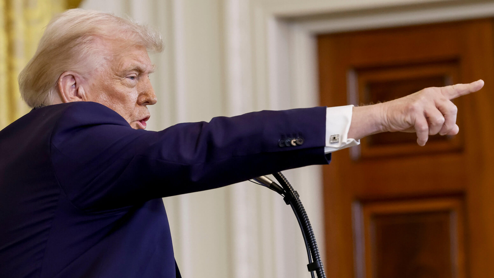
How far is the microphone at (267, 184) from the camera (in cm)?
612.8
